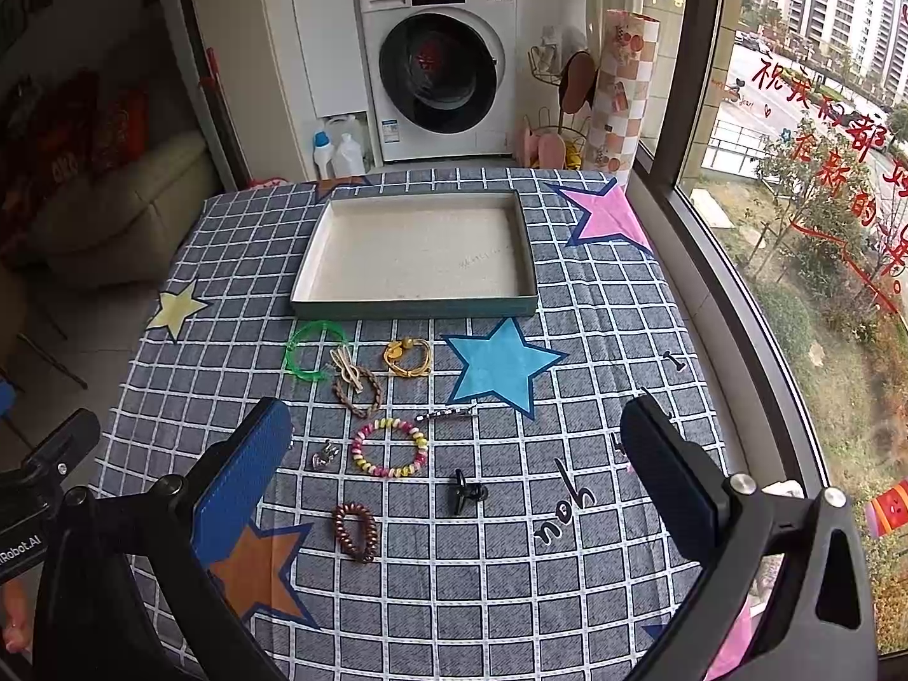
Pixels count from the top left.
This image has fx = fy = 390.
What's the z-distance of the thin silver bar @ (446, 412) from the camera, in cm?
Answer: The depth is 37.4 cm.
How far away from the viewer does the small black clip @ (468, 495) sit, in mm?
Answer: 315 mm from the camera.
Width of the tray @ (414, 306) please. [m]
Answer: Best guess: 0.304 m.
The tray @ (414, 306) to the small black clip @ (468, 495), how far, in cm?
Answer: 21.2 cm or so.
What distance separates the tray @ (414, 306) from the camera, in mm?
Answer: Roughly 435 mm.
